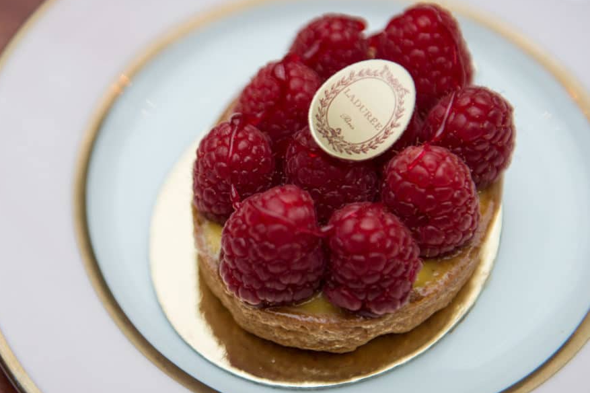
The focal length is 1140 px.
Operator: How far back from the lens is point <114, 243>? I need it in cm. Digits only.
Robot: 27.7
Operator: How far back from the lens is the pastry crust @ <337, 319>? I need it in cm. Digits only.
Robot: 24.5
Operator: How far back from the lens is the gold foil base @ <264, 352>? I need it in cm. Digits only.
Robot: 25.9
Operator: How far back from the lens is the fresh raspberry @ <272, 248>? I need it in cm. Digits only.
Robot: 22.9
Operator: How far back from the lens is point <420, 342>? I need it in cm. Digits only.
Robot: 25.8
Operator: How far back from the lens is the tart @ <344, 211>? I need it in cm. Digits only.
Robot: 23.3
